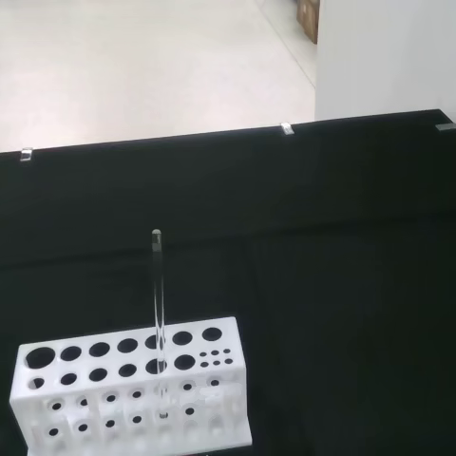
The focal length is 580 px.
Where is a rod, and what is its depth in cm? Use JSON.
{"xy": [157, 305], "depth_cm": 55.2}
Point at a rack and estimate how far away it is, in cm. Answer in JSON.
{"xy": [127, 386], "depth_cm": 56.9}
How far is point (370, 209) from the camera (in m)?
0.940
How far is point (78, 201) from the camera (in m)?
0.961
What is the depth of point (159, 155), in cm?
107.9
